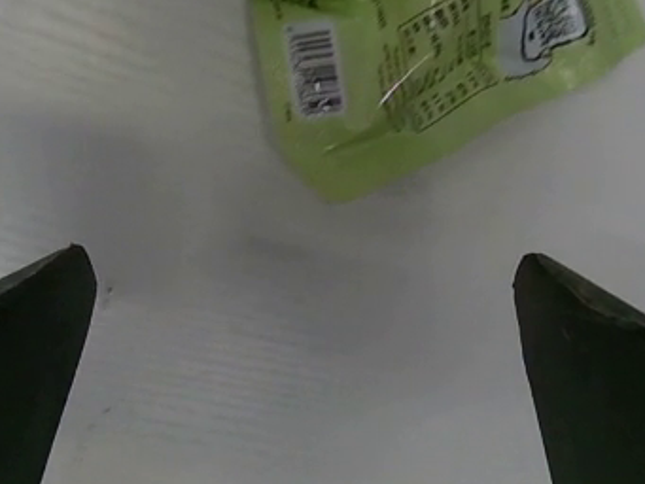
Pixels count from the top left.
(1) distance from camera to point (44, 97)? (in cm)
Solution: Somewhere near 17.0 centimeters.
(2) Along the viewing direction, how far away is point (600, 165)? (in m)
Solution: 0.199 meters, roughly.
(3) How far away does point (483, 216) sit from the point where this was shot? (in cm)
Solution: About 19.7 centimeters.
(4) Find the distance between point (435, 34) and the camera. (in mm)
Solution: Around 166 millimeters.
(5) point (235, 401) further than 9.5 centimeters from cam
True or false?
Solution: true
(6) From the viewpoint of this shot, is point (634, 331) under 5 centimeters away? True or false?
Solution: false
